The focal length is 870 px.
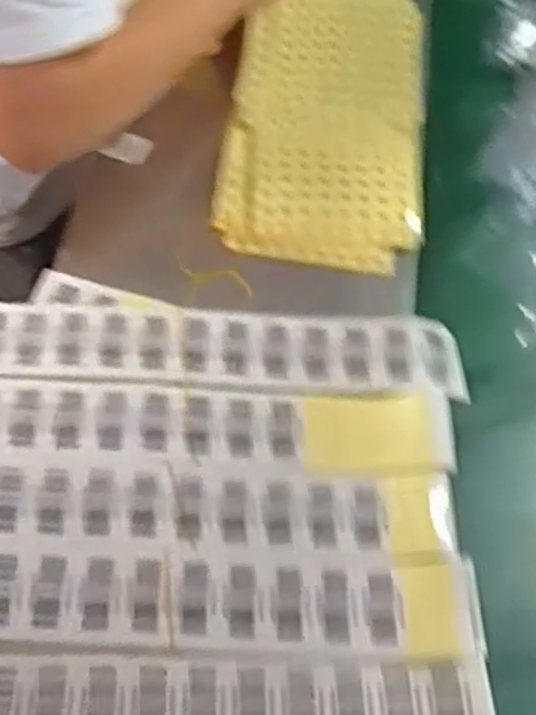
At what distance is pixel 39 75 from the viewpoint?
19.83 inches

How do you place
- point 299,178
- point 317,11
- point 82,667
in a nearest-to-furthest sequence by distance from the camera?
point 82,667, point 299,178, point 317,11

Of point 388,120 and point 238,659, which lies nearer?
point 238,659

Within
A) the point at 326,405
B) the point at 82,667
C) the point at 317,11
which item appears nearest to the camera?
the point at 82,667

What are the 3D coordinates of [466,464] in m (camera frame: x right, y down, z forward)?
(0.136, 0.073, 0.596)

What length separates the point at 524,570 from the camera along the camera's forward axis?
556 mm

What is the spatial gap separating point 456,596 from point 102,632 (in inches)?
7.45

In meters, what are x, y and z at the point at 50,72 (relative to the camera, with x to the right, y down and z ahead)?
(-0.128, -0.167, 0.503)

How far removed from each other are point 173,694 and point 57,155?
1.052 feet

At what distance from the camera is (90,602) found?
45.2 centimetres

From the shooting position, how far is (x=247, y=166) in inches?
24.66

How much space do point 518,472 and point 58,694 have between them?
12.80 inches

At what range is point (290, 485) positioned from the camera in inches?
19.78

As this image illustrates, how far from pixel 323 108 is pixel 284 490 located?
301mm

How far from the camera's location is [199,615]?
0.455 m

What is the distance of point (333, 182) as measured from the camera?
2.013 ft

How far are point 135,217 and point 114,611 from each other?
36.6 cm

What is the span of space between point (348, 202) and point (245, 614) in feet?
0.966

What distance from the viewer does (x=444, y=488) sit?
503 millimetres

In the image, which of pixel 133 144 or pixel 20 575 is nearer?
pixel 20 575

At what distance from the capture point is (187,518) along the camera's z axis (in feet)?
1.593

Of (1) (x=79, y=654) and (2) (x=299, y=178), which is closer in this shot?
(1) (x=79, y=654)

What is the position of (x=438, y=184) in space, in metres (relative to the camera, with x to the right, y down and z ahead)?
(0.136, -0.138, 0.691)
